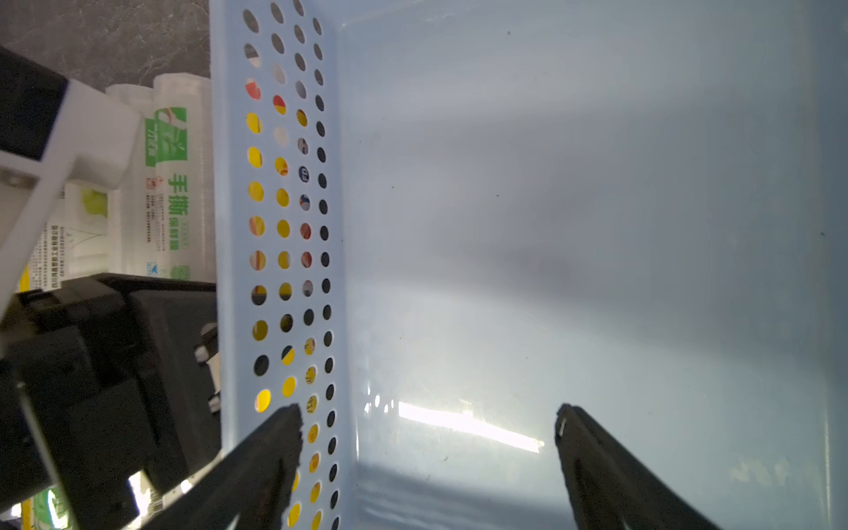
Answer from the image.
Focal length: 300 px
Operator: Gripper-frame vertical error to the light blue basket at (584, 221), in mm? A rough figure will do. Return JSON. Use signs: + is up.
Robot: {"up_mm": 35}
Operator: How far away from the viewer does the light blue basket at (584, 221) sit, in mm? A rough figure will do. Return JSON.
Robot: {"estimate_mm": 153}
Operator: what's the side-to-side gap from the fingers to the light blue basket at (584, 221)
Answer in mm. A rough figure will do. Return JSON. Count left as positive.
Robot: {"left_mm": -81}
